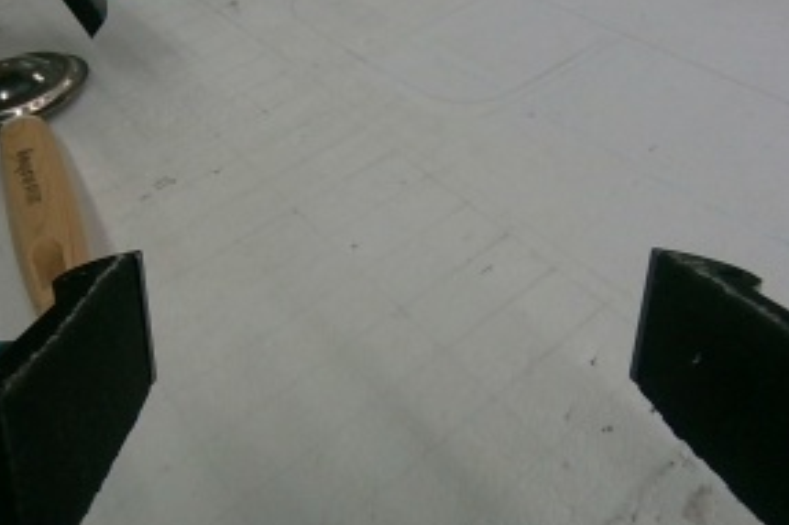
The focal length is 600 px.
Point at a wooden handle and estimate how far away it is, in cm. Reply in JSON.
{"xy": [45, 218], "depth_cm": 19.2}
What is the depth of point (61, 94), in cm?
27.8
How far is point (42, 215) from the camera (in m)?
0.193
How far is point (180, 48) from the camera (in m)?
0.304
